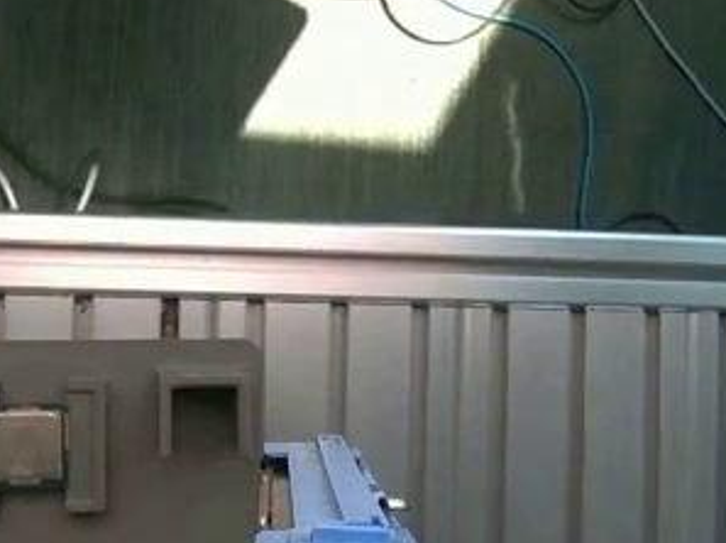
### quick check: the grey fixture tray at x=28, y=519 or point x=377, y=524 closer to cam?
point x=377, y=524

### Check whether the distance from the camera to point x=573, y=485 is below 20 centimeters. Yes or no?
no

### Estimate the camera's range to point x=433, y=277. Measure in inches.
18.7 inches

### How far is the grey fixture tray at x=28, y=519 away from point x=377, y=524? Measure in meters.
0.328 meters

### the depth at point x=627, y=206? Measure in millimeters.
1425 millimeters

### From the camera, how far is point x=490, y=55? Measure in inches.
54.7 inches

